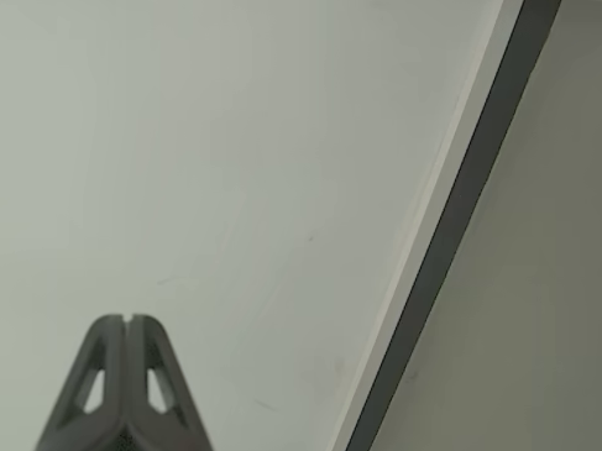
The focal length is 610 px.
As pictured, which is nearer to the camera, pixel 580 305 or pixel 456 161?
pixel 580 305

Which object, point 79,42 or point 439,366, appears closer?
point 79,42

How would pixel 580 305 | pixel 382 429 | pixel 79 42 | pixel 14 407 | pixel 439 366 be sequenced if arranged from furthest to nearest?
pixel 382 429, pixel 439 366, pixel 14 407, pixel 580 305, pixel 79 42

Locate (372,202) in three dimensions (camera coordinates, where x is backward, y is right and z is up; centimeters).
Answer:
(-80.4, 8.3, 2.7)

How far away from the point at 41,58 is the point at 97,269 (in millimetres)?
259

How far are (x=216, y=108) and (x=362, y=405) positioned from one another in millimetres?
513

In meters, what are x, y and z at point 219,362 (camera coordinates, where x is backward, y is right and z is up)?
(-0.848, -0.112, -0.192)

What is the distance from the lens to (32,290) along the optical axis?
709 millimetres

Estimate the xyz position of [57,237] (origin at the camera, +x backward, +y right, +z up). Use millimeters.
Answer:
(-689, -287, -11)

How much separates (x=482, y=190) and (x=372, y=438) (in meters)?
0.420

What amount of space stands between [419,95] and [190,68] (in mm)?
264

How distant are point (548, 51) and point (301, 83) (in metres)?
0.270

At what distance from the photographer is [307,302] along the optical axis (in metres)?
0.844

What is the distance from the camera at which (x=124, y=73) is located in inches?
25.08

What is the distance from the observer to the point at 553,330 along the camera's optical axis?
2.324 ft

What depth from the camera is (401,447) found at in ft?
3.060

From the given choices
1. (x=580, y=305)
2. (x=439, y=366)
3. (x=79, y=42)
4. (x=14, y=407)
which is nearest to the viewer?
(x=79, y=42)

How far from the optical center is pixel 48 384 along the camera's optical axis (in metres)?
0.776

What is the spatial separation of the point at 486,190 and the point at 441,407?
0.937 feet

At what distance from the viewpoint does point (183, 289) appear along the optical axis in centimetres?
77.5

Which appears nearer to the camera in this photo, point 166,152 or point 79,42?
point 79,42

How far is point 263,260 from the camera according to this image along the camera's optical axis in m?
0.794

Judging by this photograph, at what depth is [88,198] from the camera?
0.681m
